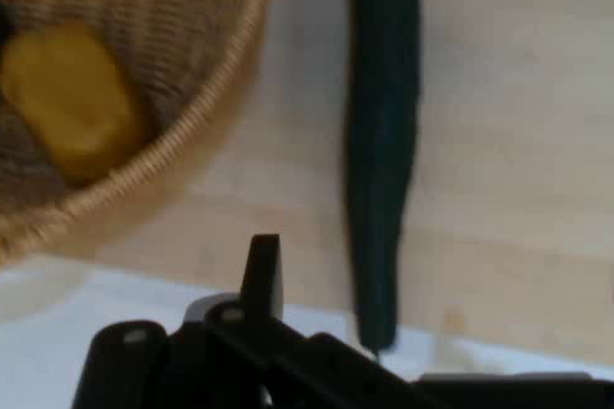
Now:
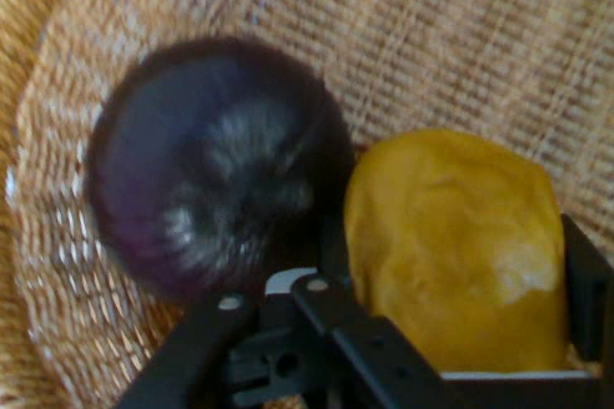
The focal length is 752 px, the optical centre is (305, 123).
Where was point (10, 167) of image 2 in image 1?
out of view
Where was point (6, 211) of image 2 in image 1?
out of view
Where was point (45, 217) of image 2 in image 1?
out of view
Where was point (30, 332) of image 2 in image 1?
out of view
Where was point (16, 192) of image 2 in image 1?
out of view
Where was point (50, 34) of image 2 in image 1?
out of view
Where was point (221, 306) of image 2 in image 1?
on the gripper
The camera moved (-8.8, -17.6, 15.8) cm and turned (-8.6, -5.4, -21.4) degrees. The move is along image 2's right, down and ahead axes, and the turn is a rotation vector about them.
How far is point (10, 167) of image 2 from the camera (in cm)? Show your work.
In image 1: out of view, so can't triangulate
Depth ≈ 22.6 cm
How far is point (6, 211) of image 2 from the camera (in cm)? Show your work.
In image 1: out of view, so can't triangulate
Depth ≈ 22.3 cm
